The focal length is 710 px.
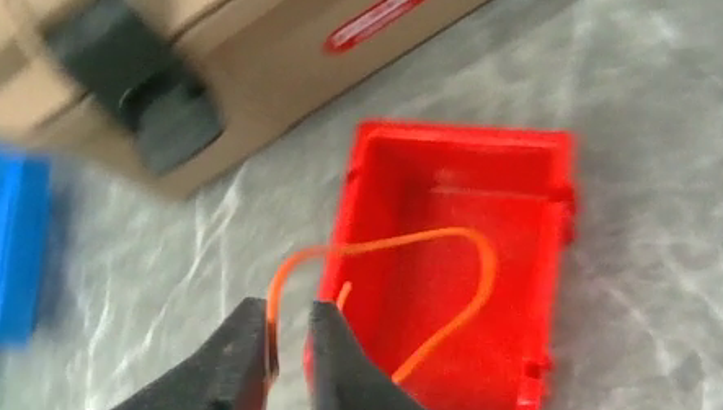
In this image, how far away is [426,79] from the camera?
19.61 inches

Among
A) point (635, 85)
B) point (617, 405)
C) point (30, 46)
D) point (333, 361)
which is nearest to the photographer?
point (333, 361)

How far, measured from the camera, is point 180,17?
339 millimetres

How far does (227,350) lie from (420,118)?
1.293 feet

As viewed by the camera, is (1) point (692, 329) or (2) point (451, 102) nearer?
(1) point (692, 329)

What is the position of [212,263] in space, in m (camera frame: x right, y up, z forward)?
(-0.107, -0.042, 0.502)

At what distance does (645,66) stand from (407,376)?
24.2cm

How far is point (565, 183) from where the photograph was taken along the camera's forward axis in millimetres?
361

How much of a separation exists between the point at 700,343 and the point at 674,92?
0.152 meters

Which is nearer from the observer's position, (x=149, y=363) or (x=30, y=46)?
(x=30, y=46)

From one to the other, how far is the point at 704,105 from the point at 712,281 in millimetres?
107

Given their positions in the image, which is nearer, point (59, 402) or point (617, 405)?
point (617, 405)

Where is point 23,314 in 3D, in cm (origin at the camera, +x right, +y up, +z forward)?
(-24.6, -7.9, 49.6)

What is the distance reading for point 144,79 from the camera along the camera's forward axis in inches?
13.54

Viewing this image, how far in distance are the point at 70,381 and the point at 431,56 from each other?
0.352 metres

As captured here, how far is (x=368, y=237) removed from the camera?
0.414 meters

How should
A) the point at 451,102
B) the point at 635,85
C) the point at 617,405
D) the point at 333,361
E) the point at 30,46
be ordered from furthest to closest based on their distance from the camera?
the point at 451,102 > the point at 635,85 > the point at 617,405 > the point at 30,46 > the point at 333,361

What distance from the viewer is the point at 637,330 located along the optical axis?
15.90 inches

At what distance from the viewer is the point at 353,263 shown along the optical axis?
40.2cm

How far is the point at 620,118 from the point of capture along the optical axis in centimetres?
44.7

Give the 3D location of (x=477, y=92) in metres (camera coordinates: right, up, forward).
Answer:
(0.076, 0.075, 0.483)

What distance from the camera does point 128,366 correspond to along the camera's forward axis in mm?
496

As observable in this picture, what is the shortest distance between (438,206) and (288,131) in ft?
0.424
